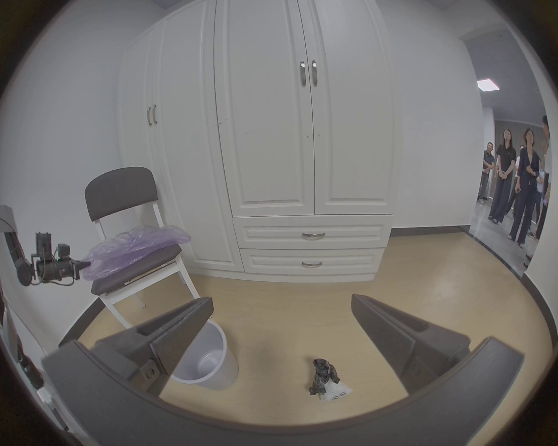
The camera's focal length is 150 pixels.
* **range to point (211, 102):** 51.2 centimeters.
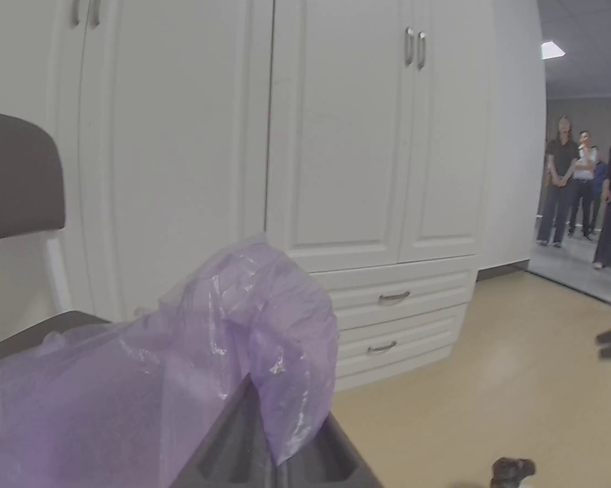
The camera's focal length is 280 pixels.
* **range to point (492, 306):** 154.6 centimeters.
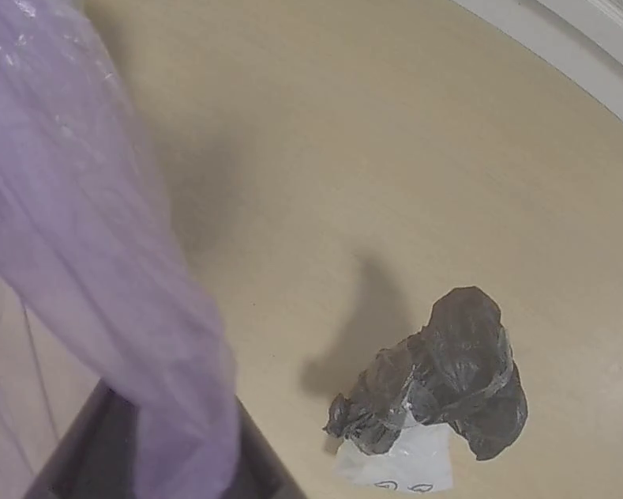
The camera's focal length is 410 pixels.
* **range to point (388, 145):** 46.0 centimeters.
